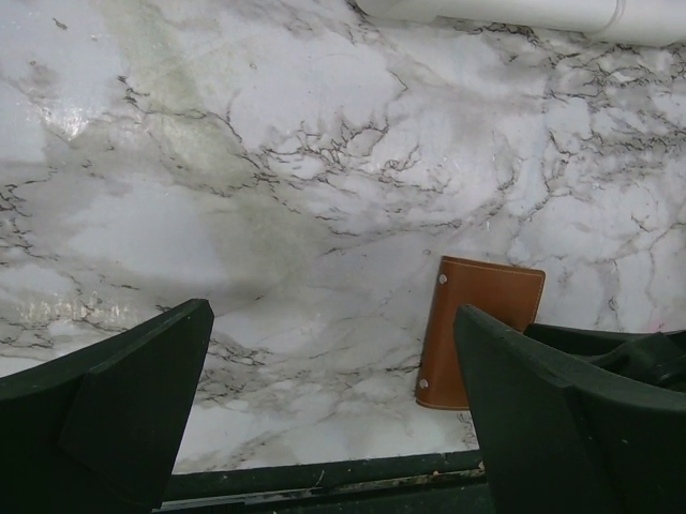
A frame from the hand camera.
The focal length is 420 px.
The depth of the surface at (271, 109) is 0.235 m.
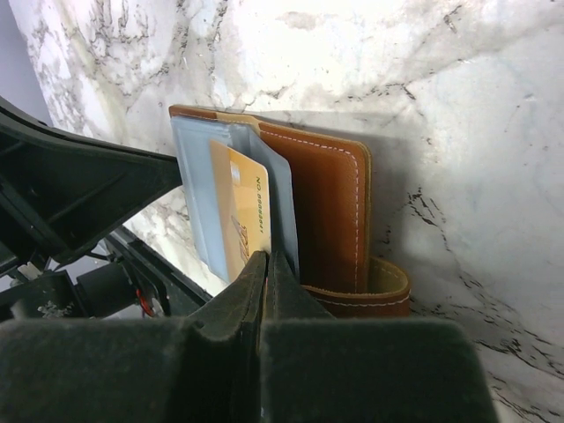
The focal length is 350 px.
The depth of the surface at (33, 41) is 0.450 m.
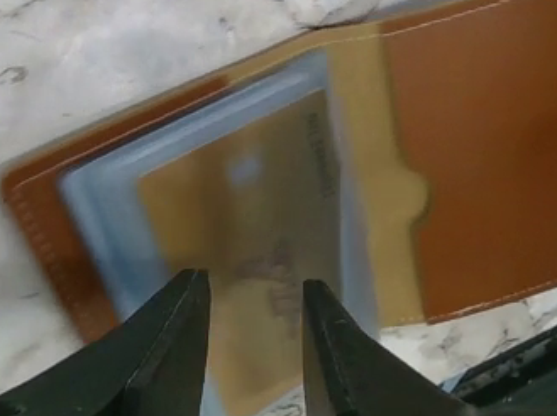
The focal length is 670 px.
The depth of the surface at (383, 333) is 0.231 m.
